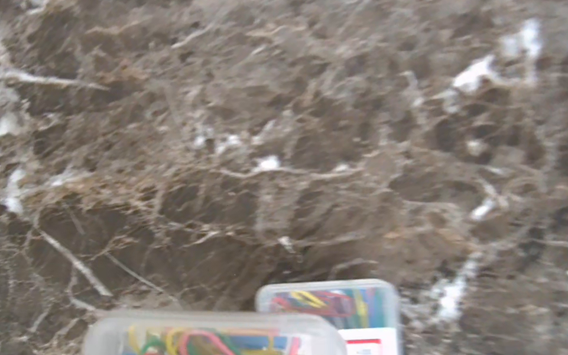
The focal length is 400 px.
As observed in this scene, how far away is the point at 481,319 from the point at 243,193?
0.112 meters

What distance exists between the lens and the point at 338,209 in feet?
0.593

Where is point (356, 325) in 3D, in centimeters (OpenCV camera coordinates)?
(2.6, 5.1, 14.8)

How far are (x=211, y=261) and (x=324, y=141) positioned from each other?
0.070 metres

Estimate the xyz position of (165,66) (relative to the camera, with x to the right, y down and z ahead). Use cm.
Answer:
(-5.5, -4.7, 18.2)

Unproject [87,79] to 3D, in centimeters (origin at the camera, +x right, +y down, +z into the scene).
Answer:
(-9.1, -4.2, 17.6)

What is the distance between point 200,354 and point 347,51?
0.154 metres

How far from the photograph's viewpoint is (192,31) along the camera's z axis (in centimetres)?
18.7

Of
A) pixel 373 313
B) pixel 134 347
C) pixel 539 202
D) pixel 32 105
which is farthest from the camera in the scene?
pixel 539 202

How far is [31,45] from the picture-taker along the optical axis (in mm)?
175

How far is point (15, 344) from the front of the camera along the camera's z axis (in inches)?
5.90

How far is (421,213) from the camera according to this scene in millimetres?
186

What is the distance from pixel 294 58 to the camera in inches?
7.50

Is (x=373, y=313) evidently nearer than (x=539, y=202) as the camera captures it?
Yes

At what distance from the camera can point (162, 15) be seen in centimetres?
18.6

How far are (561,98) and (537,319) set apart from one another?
89 millimetres

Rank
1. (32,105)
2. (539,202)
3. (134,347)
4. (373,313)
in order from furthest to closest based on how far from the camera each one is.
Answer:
(539,202) > (32,105) > (373,313) > (134,347)

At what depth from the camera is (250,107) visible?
18.4 cm

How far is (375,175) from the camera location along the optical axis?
0.186 metres

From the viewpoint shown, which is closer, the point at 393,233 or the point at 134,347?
the point at 134,347

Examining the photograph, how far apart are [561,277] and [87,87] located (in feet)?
0.719

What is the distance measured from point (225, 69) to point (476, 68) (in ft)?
0.359

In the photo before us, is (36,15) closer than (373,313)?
No
